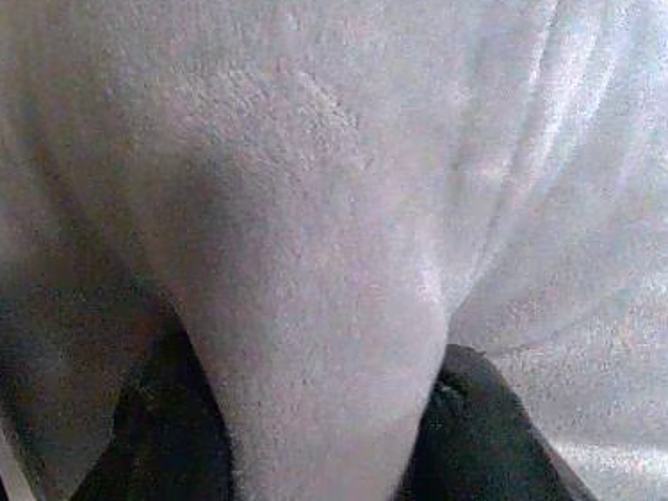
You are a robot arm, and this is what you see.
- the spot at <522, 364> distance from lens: 105 mm
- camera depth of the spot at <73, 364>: 104 mm
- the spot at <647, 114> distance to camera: 99 mm
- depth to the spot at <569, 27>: 81 mm
